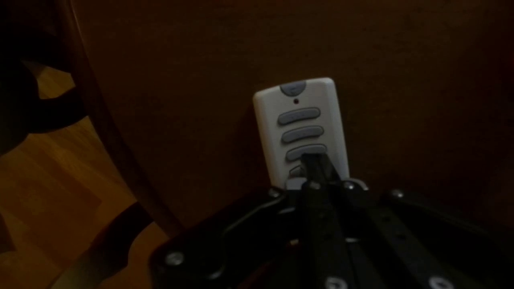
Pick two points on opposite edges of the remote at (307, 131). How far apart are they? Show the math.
Real size ≈ 4.9 cm
Edge pixels: (261, 140), (342, 126)
Size in pixels = √((342 - 261)² + (140 - 126)²) = 82 px
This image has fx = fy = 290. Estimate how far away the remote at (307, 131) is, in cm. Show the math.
Depth = focal length · real size / size in pixels = 290 · 4.9 / 82 = 17.3 cm
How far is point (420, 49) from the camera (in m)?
0.190
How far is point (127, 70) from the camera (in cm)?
19.1
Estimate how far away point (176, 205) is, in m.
0.210
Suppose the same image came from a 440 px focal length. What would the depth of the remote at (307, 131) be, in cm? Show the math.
Depth = focal length · real size / size in pixels = 440 · 4.9 / 82 = 26.3 cm
